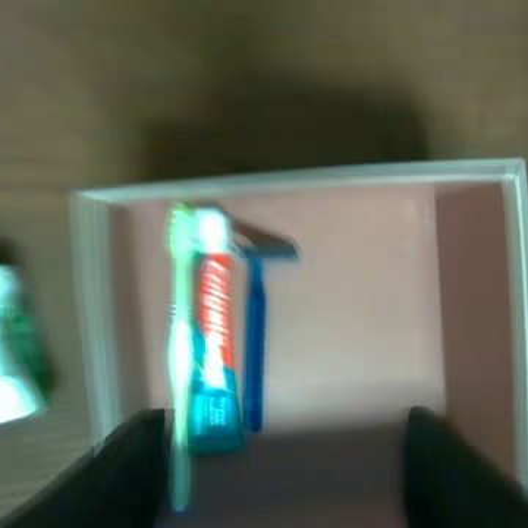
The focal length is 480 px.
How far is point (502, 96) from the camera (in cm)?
30.2
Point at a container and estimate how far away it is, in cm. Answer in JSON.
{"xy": [402, 298], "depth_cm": 30.3}
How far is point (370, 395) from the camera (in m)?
0.305
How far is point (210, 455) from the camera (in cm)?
29.6
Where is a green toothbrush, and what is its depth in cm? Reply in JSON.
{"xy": [184, 219], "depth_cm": 27.1}
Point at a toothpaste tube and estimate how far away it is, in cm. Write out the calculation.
Location: (213, 408)
Edge pixels: (202, 208), (216, 452)
Size in pixels = sqrt((216 - 202)^2 + (452 - 208)^2) = 244 px
Actual size ≈ 15.1 cm
Depth = focal length * actual size / size in pixels = 480 * 15.1 / 244 = 29.7 cm
